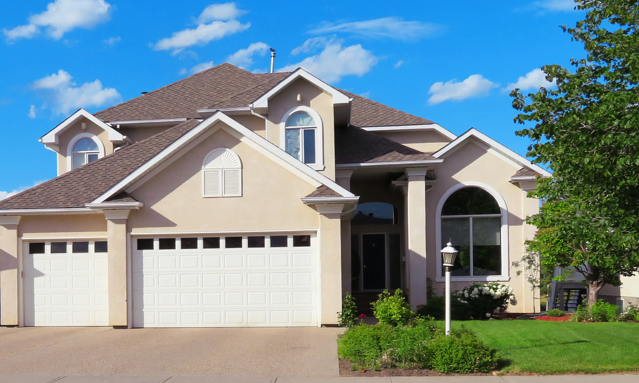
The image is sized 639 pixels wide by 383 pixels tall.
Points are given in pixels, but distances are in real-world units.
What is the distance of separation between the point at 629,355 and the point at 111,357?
927cm

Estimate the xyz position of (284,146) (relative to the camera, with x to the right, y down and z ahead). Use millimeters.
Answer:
(-1020, -1296, 15812)

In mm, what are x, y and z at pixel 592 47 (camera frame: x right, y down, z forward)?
(4880, -2585, 9812)

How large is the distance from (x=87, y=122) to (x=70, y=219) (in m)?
6.20

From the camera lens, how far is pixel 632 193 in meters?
9.11

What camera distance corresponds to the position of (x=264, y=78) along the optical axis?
20938mm

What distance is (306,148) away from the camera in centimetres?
1592

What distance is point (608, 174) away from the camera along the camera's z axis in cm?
863

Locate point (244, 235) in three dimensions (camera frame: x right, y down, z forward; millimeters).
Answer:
(-1955, 1159, 14281)

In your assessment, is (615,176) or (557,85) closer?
(615,176)

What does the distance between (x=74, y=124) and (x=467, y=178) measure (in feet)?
46.0

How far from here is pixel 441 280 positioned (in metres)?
17.2

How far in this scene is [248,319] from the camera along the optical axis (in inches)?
555

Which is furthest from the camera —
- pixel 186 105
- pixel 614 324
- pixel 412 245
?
pixel 186 105

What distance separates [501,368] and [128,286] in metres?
9.49

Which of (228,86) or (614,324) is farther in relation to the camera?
(228,86)

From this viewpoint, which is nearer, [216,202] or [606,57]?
[606,57]

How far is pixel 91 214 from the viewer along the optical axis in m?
14.9

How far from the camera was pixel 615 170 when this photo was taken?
881 cm

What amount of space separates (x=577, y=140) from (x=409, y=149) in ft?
26.2

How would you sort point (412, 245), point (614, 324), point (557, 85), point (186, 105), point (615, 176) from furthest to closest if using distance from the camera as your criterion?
point (186, 105) > point (412, 245) > point (614, 324) > point (557, 85) > point (615, 176)

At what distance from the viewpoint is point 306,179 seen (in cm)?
1404

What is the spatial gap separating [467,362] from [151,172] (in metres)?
9.23
